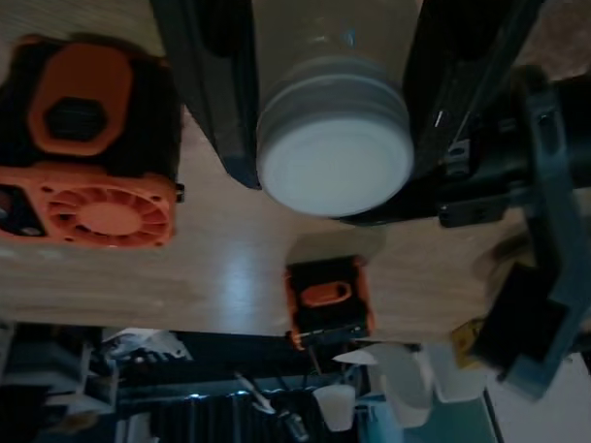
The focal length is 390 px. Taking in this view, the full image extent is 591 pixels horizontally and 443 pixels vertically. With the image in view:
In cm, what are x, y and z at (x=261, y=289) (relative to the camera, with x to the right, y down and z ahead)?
(-4.1, 8.1, 45.9)

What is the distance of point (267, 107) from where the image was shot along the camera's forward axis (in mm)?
76

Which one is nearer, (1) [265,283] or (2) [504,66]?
(2) [504,66]

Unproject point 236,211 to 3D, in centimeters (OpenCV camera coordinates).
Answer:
(-4.8, -0.8, 30.8)

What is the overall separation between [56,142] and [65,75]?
3.4 centimetres

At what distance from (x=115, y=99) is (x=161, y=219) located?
0.05m

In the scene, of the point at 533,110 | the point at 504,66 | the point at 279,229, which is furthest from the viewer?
the point at 279,229

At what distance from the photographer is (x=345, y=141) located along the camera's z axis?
2.81 inches

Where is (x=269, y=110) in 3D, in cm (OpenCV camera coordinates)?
(-0.5, -2.2, 7.5)

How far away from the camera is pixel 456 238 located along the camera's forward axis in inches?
15.27

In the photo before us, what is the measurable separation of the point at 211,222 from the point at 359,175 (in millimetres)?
254

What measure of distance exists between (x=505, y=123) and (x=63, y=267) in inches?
14.94

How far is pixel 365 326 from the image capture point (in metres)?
0.36

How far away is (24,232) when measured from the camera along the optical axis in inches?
6.45

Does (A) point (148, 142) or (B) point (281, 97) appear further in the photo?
(A) point (148, 142)

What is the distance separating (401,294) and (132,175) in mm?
438

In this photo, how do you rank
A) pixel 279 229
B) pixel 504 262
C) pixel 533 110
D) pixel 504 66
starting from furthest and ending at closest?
pixel 504 262 → pixel 279 229 → pixel 533 110 → pixel 504 66

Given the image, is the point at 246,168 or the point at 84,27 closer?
the point at 246,168

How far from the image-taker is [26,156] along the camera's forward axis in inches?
5.53

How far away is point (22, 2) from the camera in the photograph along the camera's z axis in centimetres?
15.8

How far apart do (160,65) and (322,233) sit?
209mm

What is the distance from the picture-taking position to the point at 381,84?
73 mm

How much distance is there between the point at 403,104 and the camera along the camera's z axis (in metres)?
0.08
